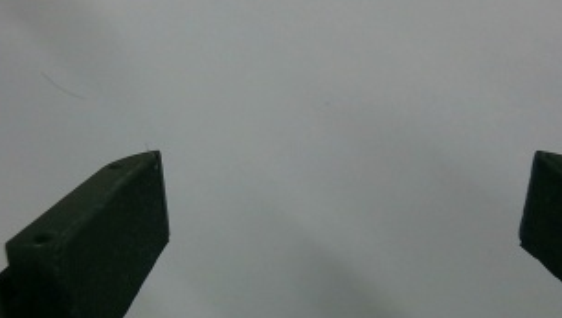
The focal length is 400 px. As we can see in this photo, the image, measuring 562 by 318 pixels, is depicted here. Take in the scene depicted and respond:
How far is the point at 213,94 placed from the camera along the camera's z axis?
201 millimetres

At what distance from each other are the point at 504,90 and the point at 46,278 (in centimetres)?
22.4

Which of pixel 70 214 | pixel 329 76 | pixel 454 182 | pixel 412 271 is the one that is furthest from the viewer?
pixel 329 76

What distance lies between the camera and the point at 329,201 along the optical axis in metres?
0.168

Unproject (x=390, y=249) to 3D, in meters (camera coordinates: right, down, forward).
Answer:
(0.043, 0.035, 0.157)

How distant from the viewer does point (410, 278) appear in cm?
15.0

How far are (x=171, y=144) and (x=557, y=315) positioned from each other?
17.0 centimetres

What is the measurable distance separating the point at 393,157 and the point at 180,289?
4.17 inches

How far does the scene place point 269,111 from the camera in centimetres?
19.6

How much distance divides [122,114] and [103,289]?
0.132m

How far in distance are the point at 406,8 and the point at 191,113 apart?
0.158 meters

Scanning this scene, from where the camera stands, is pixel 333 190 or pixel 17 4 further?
pixel 17 4

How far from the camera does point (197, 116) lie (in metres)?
0.193

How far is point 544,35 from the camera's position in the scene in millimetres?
242

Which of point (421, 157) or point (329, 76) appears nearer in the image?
point (421, 157)

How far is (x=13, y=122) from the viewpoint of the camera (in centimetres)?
18.7

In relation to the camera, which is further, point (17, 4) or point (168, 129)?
point (17, 4)

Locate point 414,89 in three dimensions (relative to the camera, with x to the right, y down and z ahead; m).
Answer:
(0.072, -0.038, 0.209)

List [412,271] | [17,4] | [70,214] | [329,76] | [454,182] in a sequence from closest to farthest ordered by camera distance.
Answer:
[70,214], [412,271], [454,182], [329,76], [17,4]

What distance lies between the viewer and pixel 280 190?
0.170 meters

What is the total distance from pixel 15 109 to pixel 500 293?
22.2 cm

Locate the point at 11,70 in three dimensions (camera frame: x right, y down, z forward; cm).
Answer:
(-13.3, -4.4, 20.6)

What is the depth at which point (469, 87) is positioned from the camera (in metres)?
0.212
